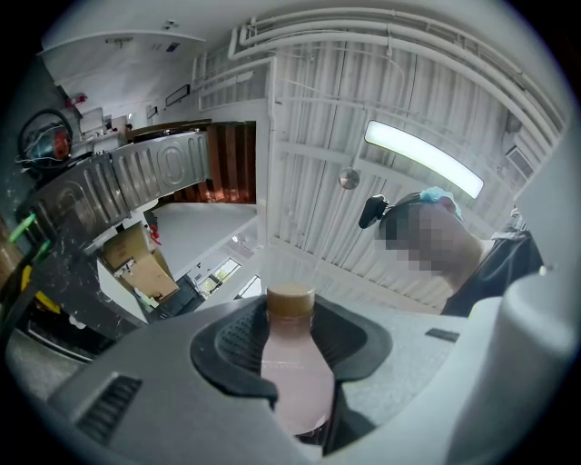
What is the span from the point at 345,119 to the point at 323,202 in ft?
3.365

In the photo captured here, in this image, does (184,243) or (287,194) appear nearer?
(184,243)

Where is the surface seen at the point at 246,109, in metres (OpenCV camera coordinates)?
(-0.543, -1.494, 1.316)

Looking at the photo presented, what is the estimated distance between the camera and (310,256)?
2.446m

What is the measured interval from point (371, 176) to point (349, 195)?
352 millimetres

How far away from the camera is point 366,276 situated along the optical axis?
2.079 meters

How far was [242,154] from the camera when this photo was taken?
174.8 centimetres

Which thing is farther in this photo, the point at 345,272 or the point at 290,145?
the point at 345,272

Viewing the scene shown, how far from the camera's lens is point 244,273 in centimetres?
234.3

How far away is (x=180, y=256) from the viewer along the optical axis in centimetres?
137.0

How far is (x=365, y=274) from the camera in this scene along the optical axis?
206.7 centimetres

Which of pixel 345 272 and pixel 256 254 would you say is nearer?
pixel 345 272

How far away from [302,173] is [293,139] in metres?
0.457

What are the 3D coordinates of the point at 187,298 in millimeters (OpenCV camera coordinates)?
(-1469, 971, 1559)

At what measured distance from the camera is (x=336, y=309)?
7.7cm

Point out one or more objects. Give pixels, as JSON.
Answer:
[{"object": "bottle", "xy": [295, 368]}]

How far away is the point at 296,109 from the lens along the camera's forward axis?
130.2 cm

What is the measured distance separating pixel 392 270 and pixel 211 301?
9.317 ft
